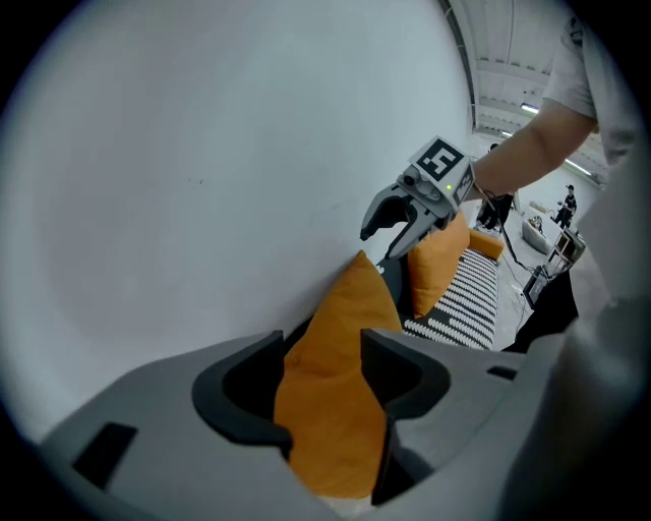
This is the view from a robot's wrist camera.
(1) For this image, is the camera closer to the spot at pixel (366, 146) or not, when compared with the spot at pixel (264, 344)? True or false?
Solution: false
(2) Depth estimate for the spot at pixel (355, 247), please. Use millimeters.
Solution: 443 millimetres
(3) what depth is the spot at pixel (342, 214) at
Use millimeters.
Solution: 342 millimetres
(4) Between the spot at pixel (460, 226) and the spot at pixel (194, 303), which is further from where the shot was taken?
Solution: the spot at pixel (460, 226)
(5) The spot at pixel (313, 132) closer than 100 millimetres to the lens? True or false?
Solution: false
